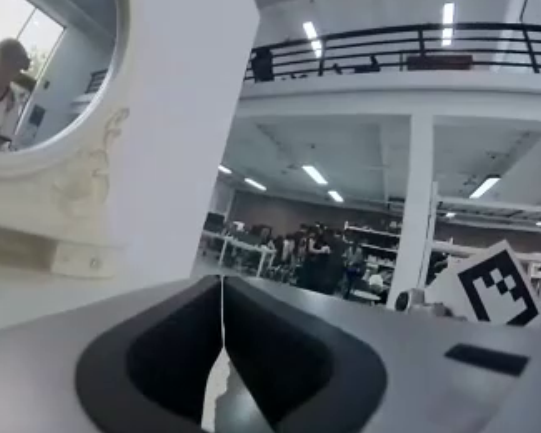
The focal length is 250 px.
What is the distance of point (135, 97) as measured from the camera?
56.9 centimetres

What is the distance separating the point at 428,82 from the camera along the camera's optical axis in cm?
219.9

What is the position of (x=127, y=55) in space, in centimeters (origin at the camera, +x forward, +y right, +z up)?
(50.0, -37.0, 41.4)

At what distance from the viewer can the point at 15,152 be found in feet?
1.13

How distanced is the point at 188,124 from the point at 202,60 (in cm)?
25.5

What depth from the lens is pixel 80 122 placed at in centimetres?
45.5

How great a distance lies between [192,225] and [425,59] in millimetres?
3308

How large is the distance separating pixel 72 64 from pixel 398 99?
2849mm

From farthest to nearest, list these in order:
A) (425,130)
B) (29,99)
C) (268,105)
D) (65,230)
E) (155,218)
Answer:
1. (268,105)
2. (425,130)
3. (155,218)
4. (65,230)
5. (29,99)

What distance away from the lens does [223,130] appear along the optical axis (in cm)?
103.0

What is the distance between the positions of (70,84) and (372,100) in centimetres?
281.3

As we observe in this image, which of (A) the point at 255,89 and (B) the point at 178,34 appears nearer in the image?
(B) the point at 178,34

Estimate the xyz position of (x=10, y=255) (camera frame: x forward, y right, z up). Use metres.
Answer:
(0.373, -0.531, -0.119)

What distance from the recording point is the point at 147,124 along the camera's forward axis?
63.4 centimetres

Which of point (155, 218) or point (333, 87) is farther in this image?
point (333, 87)

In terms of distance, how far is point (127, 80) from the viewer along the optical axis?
52.6cm

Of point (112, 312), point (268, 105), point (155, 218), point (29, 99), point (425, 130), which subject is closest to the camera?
point (112, 312)

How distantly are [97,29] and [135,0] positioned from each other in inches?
5.51

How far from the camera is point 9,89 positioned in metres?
0.30

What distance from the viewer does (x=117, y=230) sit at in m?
0.63

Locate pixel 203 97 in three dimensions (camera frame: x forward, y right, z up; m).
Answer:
(0.847, -0.243, 0.444)

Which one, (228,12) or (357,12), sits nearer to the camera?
(228,12)

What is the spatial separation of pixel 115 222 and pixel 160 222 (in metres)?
0.18
